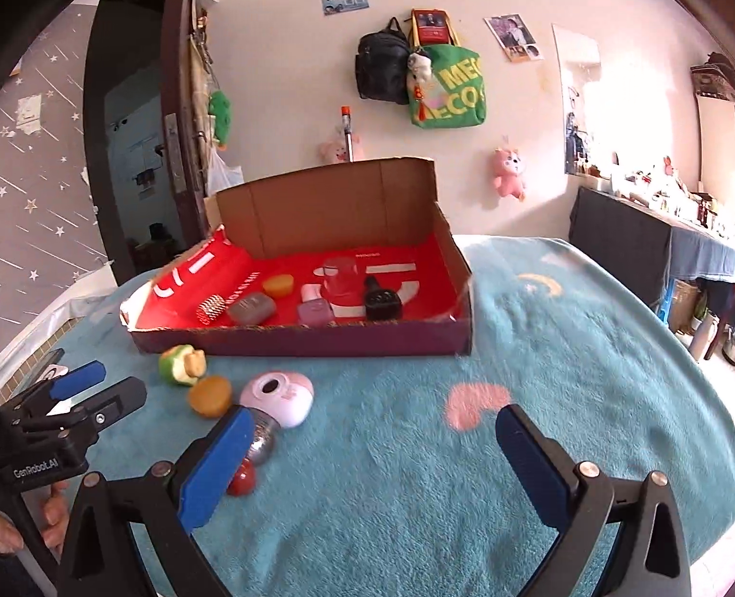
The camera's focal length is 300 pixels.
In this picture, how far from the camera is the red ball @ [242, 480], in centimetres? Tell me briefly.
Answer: The distance between the lens and the red ball @ [242, 480] is 12.6 cm.
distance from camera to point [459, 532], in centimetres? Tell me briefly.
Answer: Relative to the camera, point [459, 532] sits at a depth of 10.4 cm.
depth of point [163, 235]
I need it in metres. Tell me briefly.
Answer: The estimated depth of point [163, 235] from the camera is 3.528 m.
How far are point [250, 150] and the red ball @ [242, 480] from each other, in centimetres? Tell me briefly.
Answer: The direct distance between point [250, 150] and the red ball @ [242, 480] works out to 145.5 cm.
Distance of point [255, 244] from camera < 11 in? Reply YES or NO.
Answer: NO
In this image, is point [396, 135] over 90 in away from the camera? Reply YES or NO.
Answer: NO
